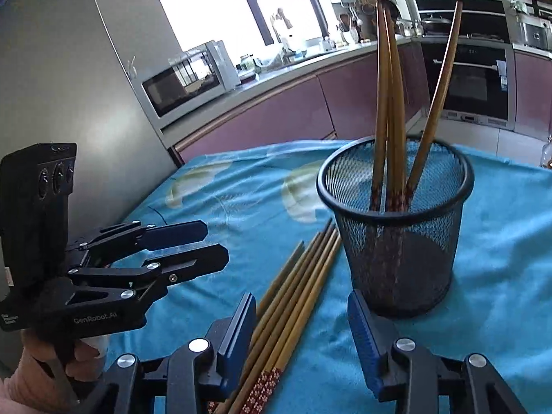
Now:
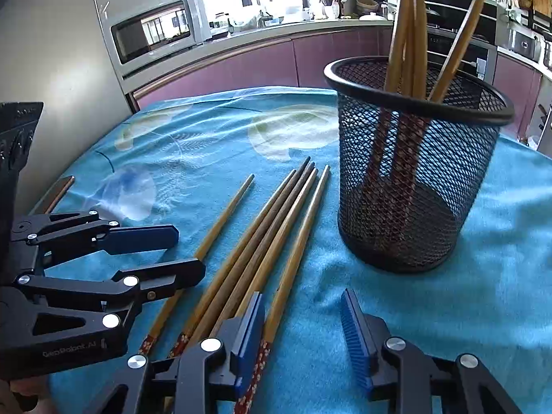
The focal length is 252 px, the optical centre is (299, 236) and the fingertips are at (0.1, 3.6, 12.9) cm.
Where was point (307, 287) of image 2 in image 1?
[324, 331]
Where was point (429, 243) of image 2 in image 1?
[422, 290]
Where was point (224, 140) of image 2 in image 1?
[262, 203]
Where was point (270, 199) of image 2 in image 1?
[299, 260]
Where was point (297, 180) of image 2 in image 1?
[321, 241]
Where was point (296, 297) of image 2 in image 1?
[313, 338]
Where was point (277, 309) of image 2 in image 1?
[291, 342]
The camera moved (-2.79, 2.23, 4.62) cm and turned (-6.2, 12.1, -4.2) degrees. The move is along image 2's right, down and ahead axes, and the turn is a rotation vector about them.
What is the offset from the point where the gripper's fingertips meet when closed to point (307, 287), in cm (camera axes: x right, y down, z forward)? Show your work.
In image 1: (324, 331)
Lens distortion: small
Without the rotation = (324, 331) rotated by (6.2, -12.1, 4.2) degrees = (265, 301)
Parallax in x = 265 - 307 = -42 px
Pixels from centre = 265 - 299 = -34 px
Depth = (focal length * move right - pixels from centre * move ahead) / parallax = (252 * (-2.79) - (-34) * 4.62) / (-42) = (-703.08 - (-157.08)) / (-42) = -546 / (-42) = 13.0 cm
Right of the camera = (x - centre x) * depth / focal length = (307 - 299) * 13.0 / 252 = 0.4 cm
Down from the camera = (y - centre y) * depth / focal length = (287 - 236) * 13.0 / 252 = 2.6 cm
From the fingertips = (right, down, depth) - fingertips = (0.4, 2.6, 13.0) - (0.1, 3.6, 12.9) = (0.3, -1.0, 0.1) cm
Between the fingers? yes
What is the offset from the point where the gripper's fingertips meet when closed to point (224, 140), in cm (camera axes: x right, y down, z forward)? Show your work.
In image 1: (262, 203)
Lens distortion: too large to triangulate
Depth ~ 26.0 cm
Right of the camera ~ -8.5 cm
Down from the camera ~ -10.8 cm
From the fingertips = (right, down, depth) - fingertips = (-8.5, -10.8, 26.0) - (0.1, 3.6, 12.9) = (-8.6, -14.4, 13.1) cm
Between the fingers? no
